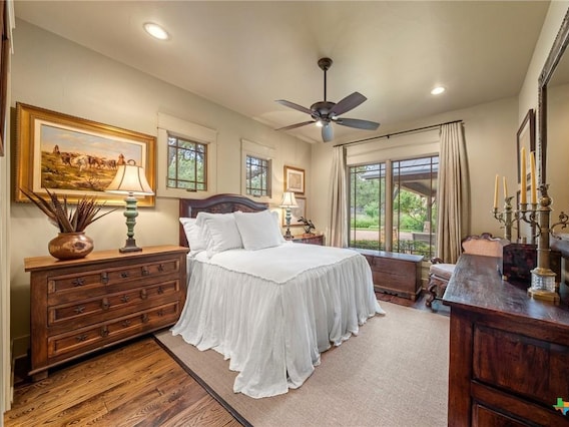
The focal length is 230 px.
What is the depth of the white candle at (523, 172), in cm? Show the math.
Edges: (523, 147), (523, 204)
Real span ≈ 29.0 cm
Span in the image = 204 − 147 = 57 px
Depth = focal length × real span / span in the image = 230 × 29.0 / 57 = 117.0 cm
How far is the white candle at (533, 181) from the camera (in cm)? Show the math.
Edges: (533, 151), (533, 204)
Real span ≈ 25.7 cm
Span in the image = 204 − 151 = 53 px
Depth = focal length × real span / span in the image = 230 × 25.7 / 53 = 111.5 cm
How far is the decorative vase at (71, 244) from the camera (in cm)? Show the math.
Edges: (48, 246), (94, 245)
Real span ≈ 37.5 cm
Span in the image = √((94 − 48)² + (246 − 245)²) = 46 px
Depth = focal length × real span / span in the image = 230 × 37.5 / 46 = 187.5 cm
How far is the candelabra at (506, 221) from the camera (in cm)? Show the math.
Edges: (503, 200), (511, 239)
Real span ≈ 28.6 cm
Span in the image = √((511 − 503)² + (239 − 200)²) = 40 px
Depth = focal length × real span / span in the image = 230 × 28.6 / 40 = 164.4 cm
